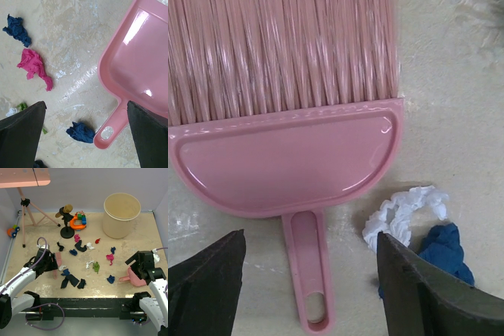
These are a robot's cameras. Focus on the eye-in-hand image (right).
Lateral offset direction of the blue scrap at [445, 246] relative to the TCP: left or right?
right
Lateral offset direction of the white scrap at [403, 212] relative to the TCP: left or right?
right
Where along the depth axis is the white scrap at [403, 212], counting from the camera (centimeters)? Leave out the unit.
18.1
